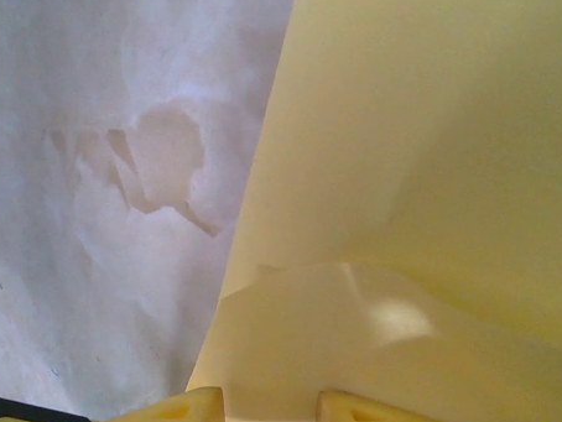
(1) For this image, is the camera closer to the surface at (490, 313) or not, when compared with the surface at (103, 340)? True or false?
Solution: true
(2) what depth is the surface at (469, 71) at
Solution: 0.063 meters
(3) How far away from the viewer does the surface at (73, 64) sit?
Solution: 0.135 meters
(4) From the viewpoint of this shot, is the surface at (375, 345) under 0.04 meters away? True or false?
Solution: false
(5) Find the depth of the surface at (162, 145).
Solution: 0.113 meters
